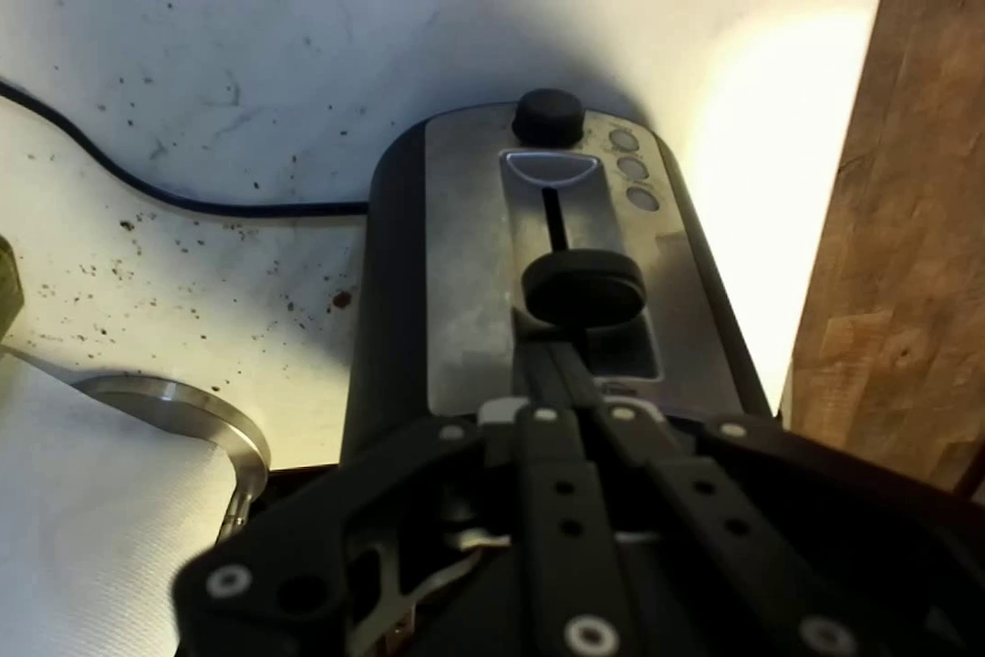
To fit around the black dial, the fingers should spread 0.028 metres.
The black dial lies at roughly 0.264 metres from the camera.
